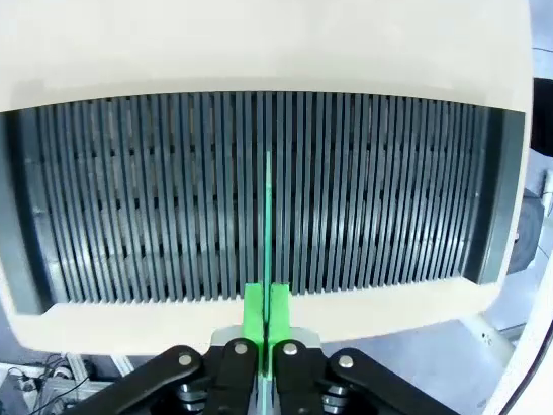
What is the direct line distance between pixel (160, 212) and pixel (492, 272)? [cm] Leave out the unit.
33

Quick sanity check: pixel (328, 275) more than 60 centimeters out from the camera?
nope

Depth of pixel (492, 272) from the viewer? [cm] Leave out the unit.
33

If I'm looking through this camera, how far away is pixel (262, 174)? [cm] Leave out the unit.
28

